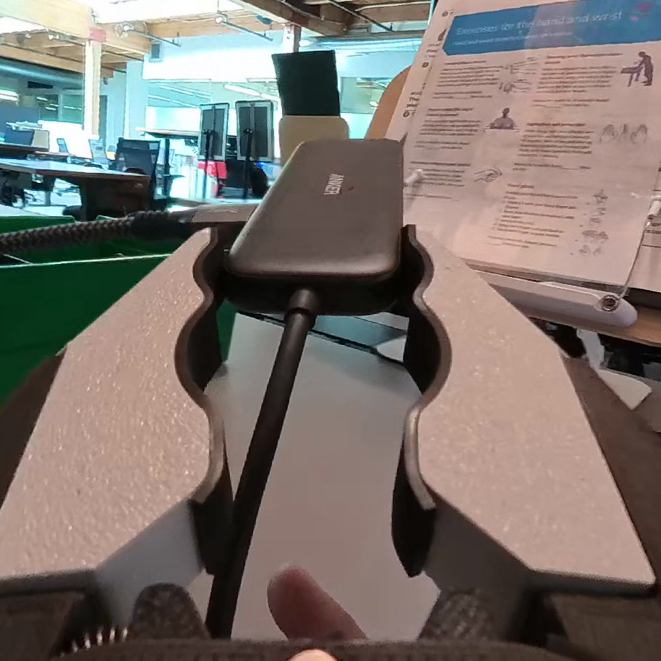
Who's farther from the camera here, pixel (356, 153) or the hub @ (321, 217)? Pixel (356, 153).
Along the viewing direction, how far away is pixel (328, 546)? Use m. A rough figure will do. 0.28 m.
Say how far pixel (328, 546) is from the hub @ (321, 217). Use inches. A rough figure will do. 7 in.
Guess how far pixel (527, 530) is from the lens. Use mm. 69 mm.
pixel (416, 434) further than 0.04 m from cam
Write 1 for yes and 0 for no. 1
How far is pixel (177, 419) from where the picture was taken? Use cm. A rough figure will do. 8 cm.
